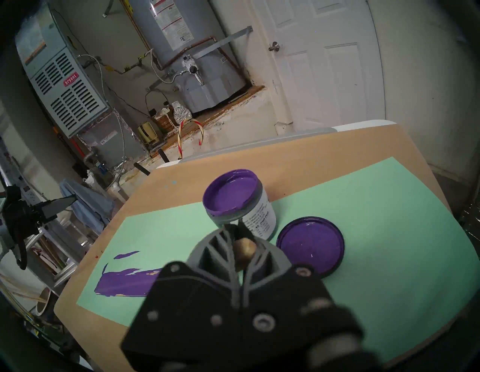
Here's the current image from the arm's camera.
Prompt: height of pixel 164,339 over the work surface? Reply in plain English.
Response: It's 5.8 in up.

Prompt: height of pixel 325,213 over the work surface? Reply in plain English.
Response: Its height is 0.0 in.

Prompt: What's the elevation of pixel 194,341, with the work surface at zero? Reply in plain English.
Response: It's 5.7 in up.

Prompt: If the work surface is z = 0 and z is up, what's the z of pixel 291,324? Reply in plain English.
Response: Its height is 5.2 in.

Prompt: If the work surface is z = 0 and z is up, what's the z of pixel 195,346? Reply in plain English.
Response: It's 5.7 in up.

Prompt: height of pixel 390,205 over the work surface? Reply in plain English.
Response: Its height is 0.0 in.

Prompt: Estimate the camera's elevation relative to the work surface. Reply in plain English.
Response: It's 7.8 in up.

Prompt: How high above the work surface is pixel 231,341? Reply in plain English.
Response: It's 5.5 in up.

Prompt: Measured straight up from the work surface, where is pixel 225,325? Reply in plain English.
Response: It's 5.4 in up.

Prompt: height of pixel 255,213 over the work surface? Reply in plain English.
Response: It's 2.2 in up.

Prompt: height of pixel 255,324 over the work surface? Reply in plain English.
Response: It's 5.3 in up.

